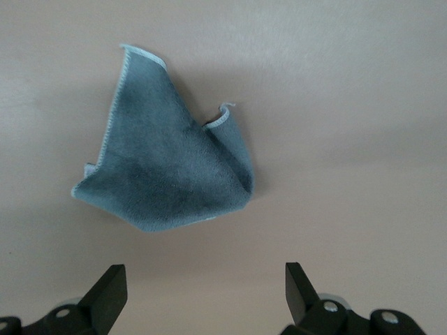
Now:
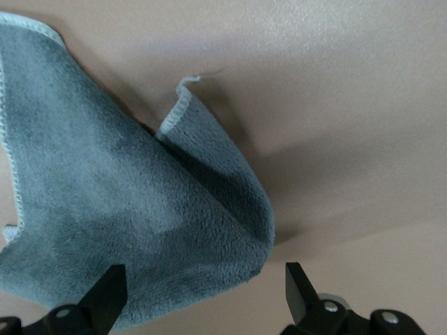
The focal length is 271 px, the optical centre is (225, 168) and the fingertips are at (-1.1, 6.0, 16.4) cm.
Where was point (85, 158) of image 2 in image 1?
[160, 131]
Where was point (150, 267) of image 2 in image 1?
[185, 197]
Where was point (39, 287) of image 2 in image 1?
[116, 200]
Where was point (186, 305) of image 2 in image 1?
[205, 218]
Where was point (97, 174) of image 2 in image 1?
[166, 142]
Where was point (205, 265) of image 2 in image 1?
[218, 198]
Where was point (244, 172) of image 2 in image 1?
[245, 155]
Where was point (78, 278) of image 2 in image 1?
[141, 198]
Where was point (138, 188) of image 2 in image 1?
[191, 153]
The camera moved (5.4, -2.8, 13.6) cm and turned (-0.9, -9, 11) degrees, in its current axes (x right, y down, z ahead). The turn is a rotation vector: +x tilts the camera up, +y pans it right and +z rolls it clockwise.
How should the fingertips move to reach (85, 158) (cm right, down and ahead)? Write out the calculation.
In image 1: (160, 131)
Lens distortion: small
Without the rotation = (160, 131) rotated by (0.9, 9, -11) degrees = (197, 136)
Shift in x = 197 − 85 = 112 px
Pixels from centre = 197 − 225 = -28 px
Depth = (focal length × move right − pixels from centre × move ahead) ÷ shift = (271 × 5.4 − (-28) × 13.6) ÷ 112 = (1463.4 − (-380.8)) ÷ 112 = 1844.2 ÷ 112 = 16.5 cm
Right of the camera = (x − centre x) × depth ÷ focal length = (85 − 225) × 16.5 ÷ 271 = -8.5 cm
Down from the camera = (y − centre y) × depth ÷ focal length = (158 − 168) × 16.5 ÷ 271 = -0.6 cm
From the fingertips = (right, down, depth) − fingertips = (-8.5, -0.6, 16.5) − (-1.1, 6.0, 16.4) = (-7.4, -6.6, 0.1) cm
Between the fingers? no
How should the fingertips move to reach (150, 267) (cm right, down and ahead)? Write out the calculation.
In image 1: (185, 197)
Lens distortion: small
Without the rotation = (185, 197) rotated by (0.9, 9, -11) degrees = (233, 195)
Shift in x = 233 − 150 = 83 px
Pixels from centre = 233 − 225 = 8 px
Depth = (focal length × move right − pixels from centre × move ahead) ÷ shift = (271 × 5.4 − 8 × 13.6) ÷ 83 = (1463.4 − 108.8) ÷ 83 = 1354.6 ÷ 83 = 16.3 cm
Right of the camera = (x − centre x) × depth ÷ focal length = (150 − 225) × 16.3 ÷ 271 = -4.5 cm
Down from the camera = (y − centre y) × depth ÷ focal length = (267 − 168) × 16.3 ÷ 271 = 6.0 cm
From the fingertips = (right, down, depth) − fingertips = (-4.5, 6.0, 16.3) − (-1.1, 6.0, 16.4) = (-3.4, 0.0, -0.1) cm
Between the fingers? maybe
